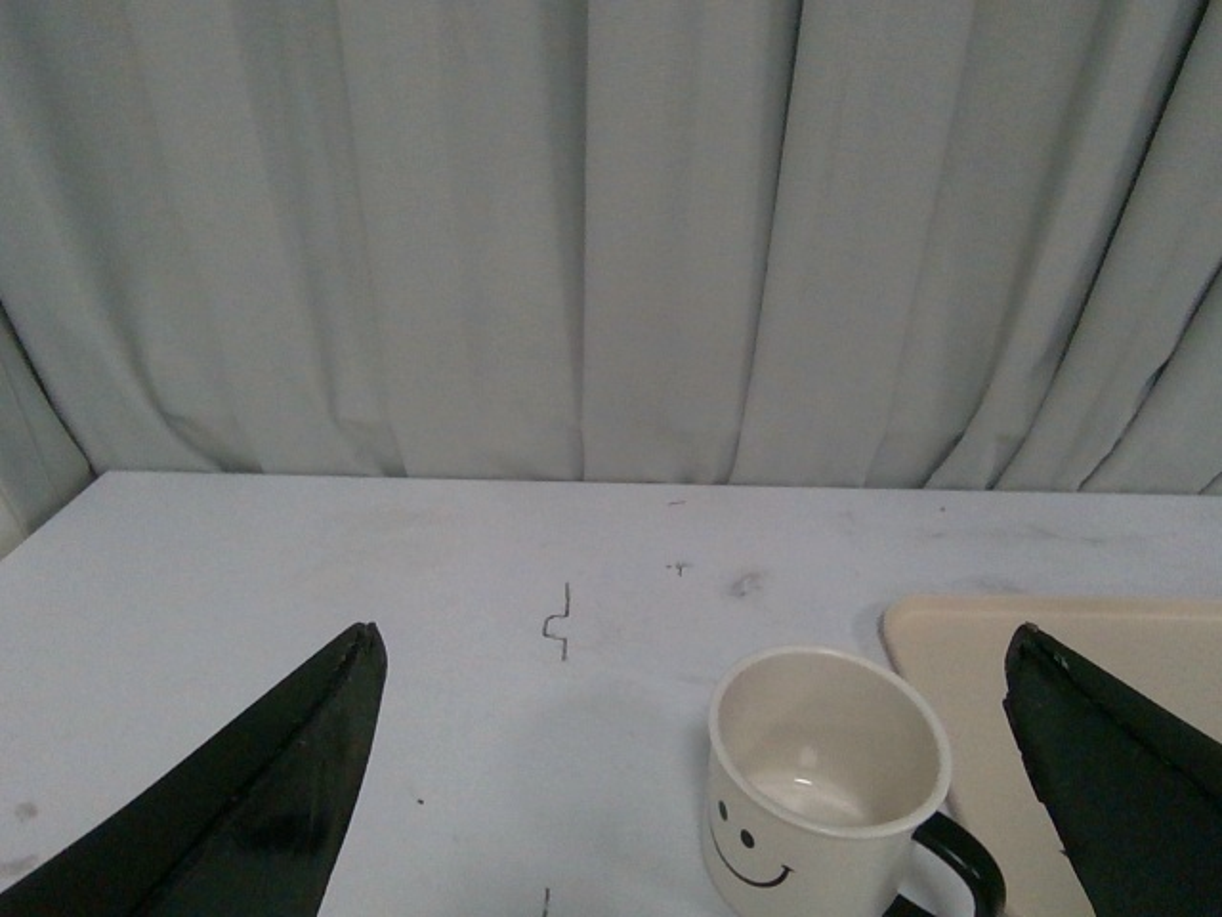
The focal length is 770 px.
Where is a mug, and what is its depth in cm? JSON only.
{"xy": [829, 755], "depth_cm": 37.2}
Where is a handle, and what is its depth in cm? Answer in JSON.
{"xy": [940, 835], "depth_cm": 27.7}
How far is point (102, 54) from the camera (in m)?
0.44
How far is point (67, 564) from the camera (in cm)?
52.7
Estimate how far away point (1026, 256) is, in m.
0.50
